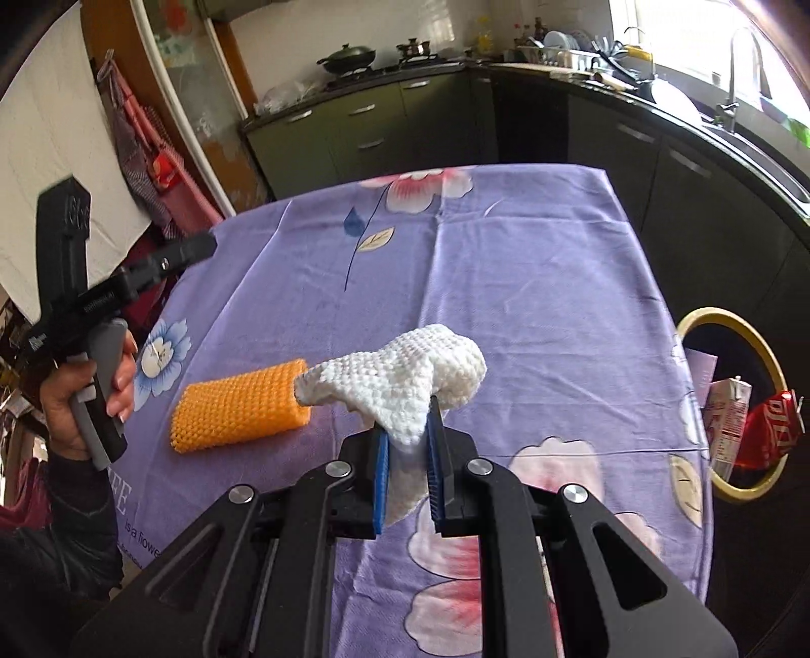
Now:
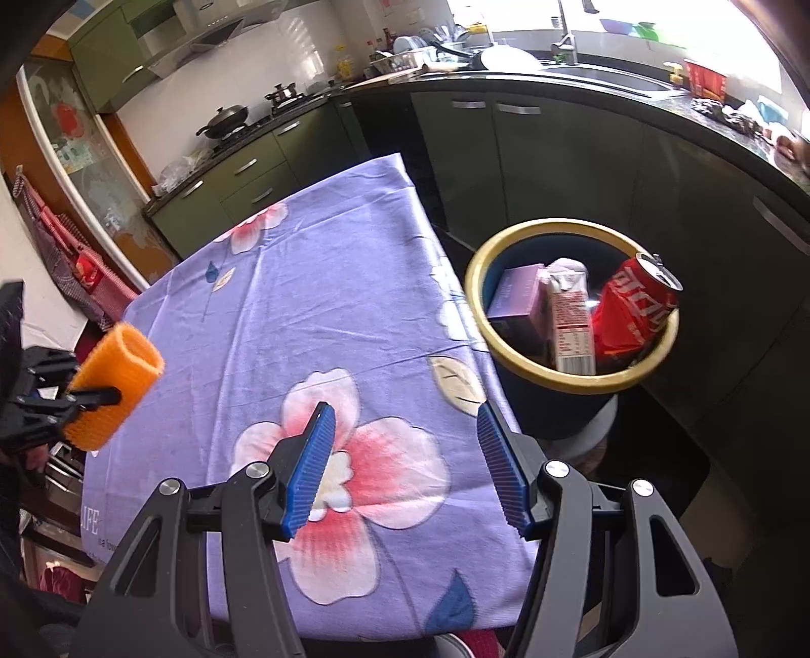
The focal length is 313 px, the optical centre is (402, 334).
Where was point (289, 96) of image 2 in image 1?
[421, 53]
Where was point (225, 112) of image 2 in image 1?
[350, 49]
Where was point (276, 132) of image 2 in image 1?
[403, 85]
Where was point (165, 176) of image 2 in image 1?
[270, 96]
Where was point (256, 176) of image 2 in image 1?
[370, 123]
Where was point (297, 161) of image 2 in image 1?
[417, 120]
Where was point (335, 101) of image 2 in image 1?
[472, 73]
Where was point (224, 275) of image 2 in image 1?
[375, 234]
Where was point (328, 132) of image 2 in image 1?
[456, 101]
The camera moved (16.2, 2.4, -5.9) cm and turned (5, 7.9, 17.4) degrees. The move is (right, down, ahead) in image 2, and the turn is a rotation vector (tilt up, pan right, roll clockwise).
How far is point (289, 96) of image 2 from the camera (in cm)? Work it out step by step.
Same point in image 1: (421, 53)
Lens distortion: too large to triangulate
Depth ≈ 145.4 cm
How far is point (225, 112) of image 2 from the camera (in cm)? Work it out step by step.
Same point in image 1: (350, 49)
Lens distortion: too large to triangulate
Depth ≈ 130.6 cm
